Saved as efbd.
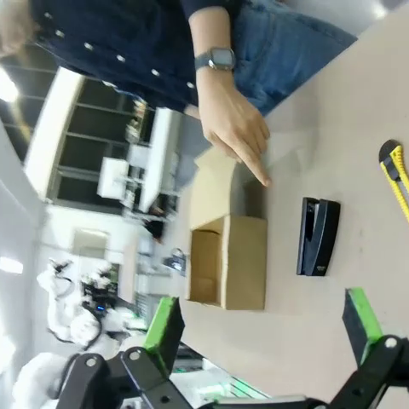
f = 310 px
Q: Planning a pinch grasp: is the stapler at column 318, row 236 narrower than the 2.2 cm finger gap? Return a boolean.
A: false
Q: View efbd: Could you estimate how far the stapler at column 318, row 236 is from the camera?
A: About 42.6 cm.
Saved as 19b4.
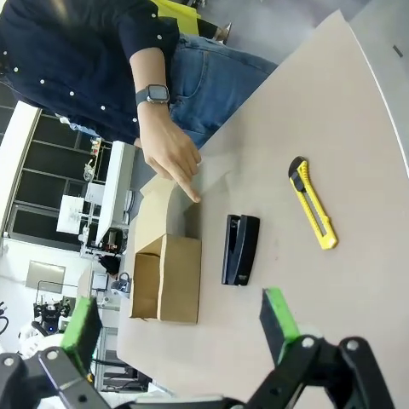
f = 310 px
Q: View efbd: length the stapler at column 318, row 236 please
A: I'd say 10.9 cm.
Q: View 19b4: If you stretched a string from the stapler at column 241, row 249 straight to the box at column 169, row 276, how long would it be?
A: Best guess: 19.5 cm.
